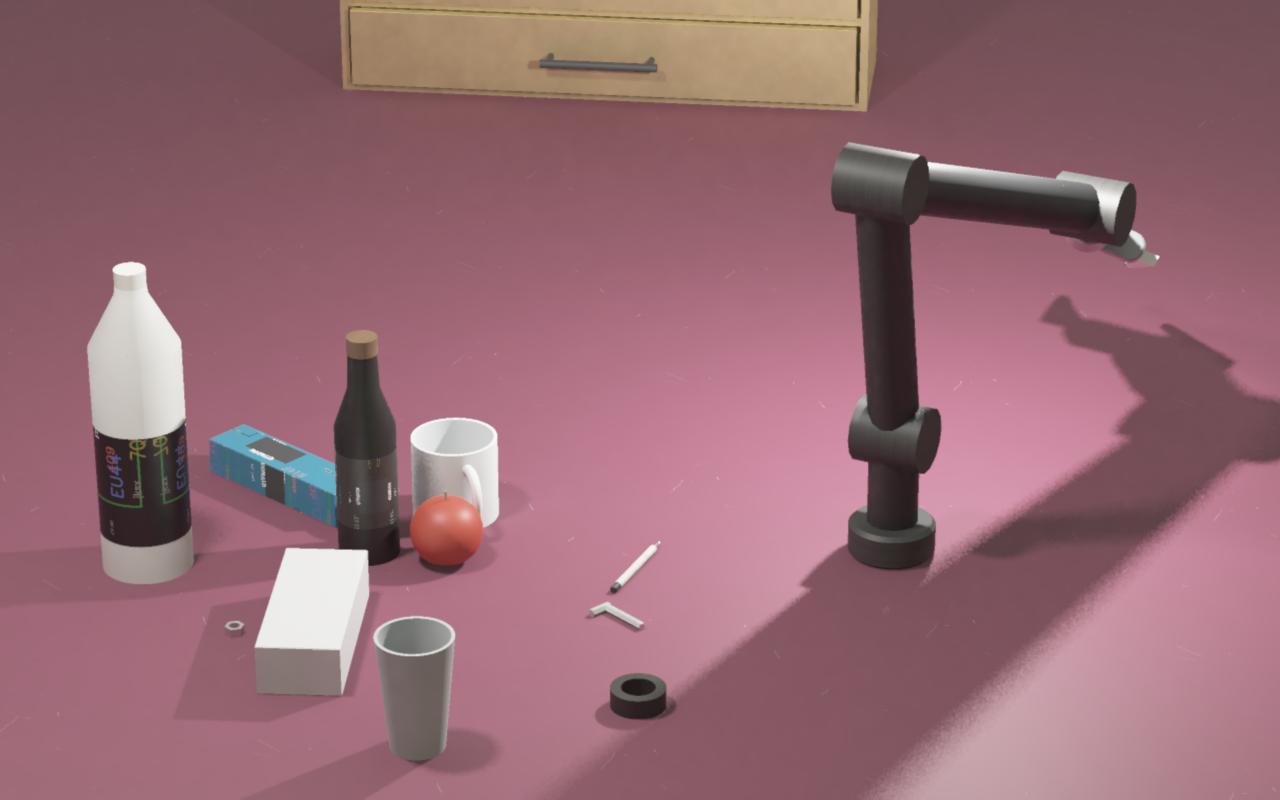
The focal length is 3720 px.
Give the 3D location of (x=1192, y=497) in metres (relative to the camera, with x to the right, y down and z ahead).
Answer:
(0.556, 0.098, 3.737)

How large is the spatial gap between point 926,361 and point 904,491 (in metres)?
0.474

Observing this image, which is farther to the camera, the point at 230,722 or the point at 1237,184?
the point at 1237,184

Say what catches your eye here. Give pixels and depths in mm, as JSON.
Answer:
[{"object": "pen", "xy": [634, 568], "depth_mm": 3587}]

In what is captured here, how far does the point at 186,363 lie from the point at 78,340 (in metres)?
0.139

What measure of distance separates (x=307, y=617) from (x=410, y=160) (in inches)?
49.42

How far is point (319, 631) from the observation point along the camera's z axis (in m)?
3.386

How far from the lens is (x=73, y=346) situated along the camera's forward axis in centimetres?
406.9

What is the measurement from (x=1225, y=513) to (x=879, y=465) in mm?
381

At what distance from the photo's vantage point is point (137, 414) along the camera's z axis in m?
3.495

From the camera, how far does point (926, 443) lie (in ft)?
11.679

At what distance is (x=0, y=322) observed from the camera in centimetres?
412.7

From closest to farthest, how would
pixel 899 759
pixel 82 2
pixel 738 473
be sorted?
pixel 899 759 < pixel 738 473 < pixel 82 2

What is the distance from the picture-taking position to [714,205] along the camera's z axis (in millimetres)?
4433

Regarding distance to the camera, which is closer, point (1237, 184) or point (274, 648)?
point (274, 648)

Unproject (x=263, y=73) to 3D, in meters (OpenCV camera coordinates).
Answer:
(-0.490, -0.425, 4.841)

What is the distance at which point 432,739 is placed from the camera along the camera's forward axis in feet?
10.727

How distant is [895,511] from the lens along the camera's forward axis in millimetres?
3586
